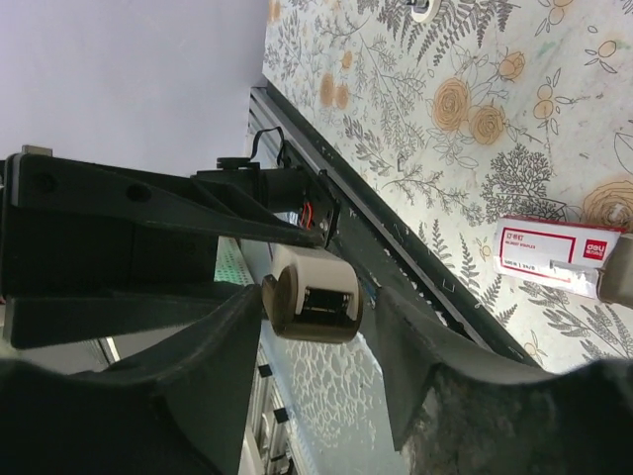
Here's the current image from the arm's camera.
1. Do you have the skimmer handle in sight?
no
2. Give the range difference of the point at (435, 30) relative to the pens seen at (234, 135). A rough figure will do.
No pens in view, so I can't say.
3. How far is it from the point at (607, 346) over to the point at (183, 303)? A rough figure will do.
Roughly 23 centimeters.
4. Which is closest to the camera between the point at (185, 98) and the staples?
It looks like the staples is nearer.
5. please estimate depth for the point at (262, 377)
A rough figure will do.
Around 85 centimeters.
